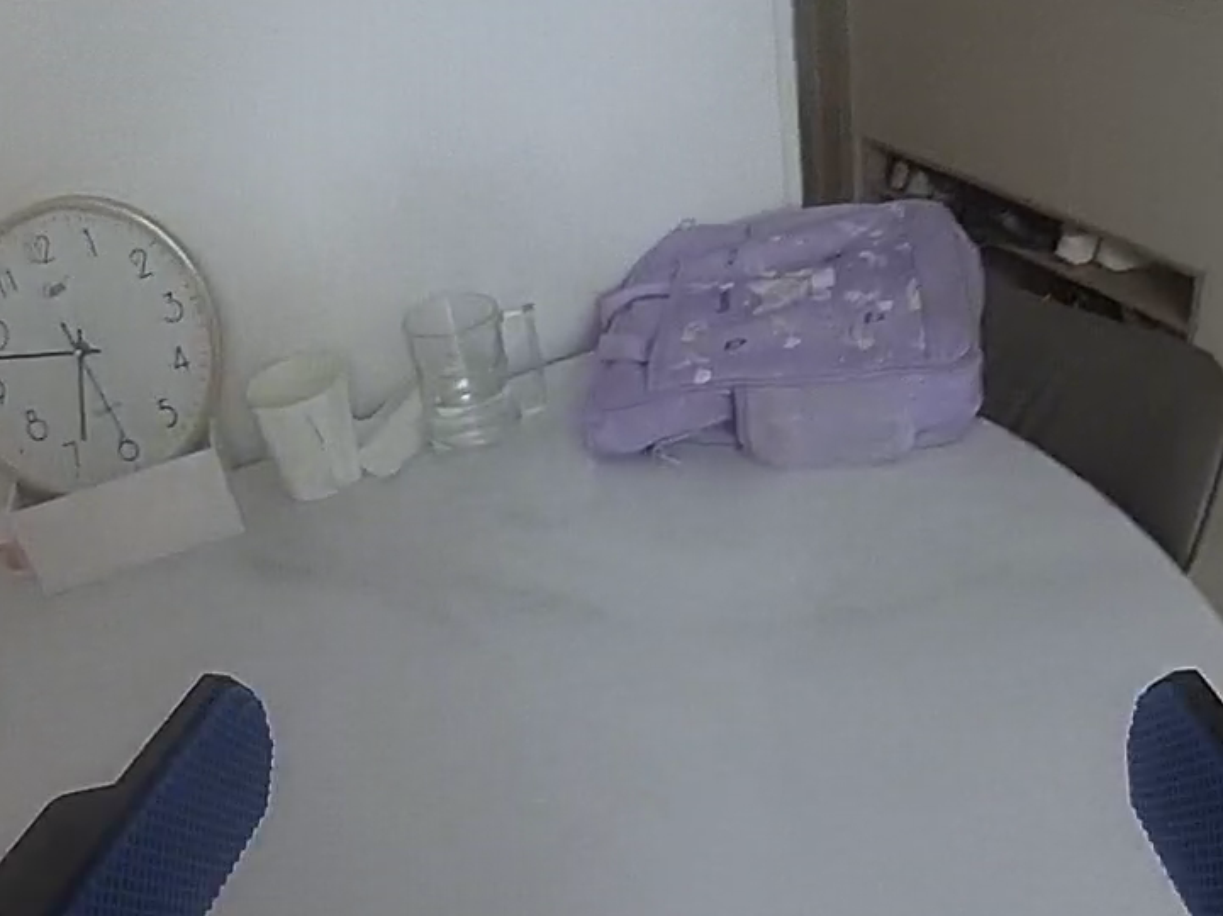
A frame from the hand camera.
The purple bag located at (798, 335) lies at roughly 33.5 inches from the camera.
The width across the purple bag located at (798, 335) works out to 13.1 inches.
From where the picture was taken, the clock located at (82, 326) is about 29.8 inches away.
